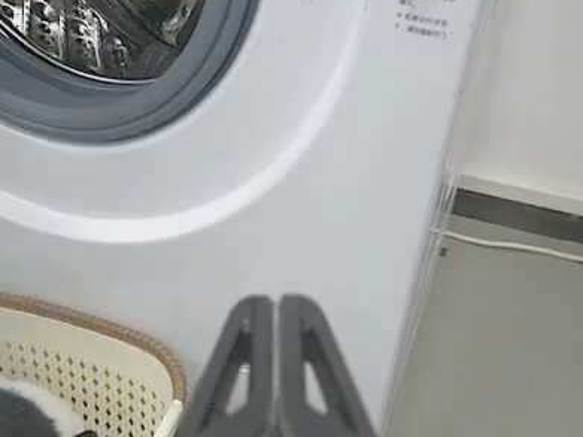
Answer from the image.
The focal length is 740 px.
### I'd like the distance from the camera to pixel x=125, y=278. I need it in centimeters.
approximately 59.7 cm

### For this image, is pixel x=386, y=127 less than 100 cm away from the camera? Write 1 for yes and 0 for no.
1

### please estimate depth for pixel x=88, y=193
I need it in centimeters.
approximately 58.4 cm

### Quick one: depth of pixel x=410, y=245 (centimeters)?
approximately 48.8 cm

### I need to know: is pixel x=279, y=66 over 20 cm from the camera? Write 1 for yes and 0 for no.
1

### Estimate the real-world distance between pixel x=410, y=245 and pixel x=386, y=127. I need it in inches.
approximately 3.3 in

